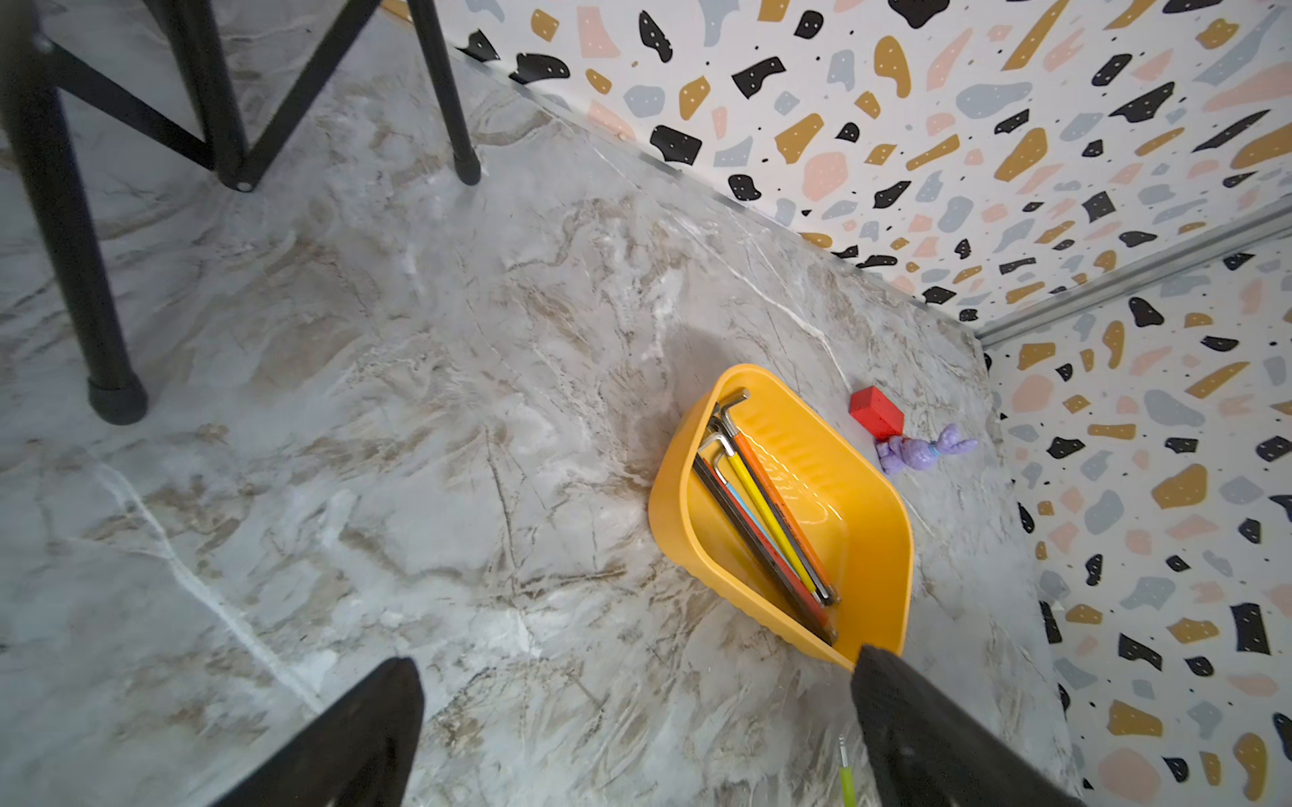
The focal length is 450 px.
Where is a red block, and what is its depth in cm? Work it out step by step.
Location: (872, 410)
Edge pixels: (855, 393), (898, 434)
Apparent size = √((898 - 855)² + (434 - 393)²) = 59 px
Real size ≈ 6.4 cm
Depth = focal length × real size / apparent size = 450 × 6.4 / 59 = 48.8 cm
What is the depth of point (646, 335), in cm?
39.9
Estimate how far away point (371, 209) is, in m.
0.308
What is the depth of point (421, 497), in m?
0.279
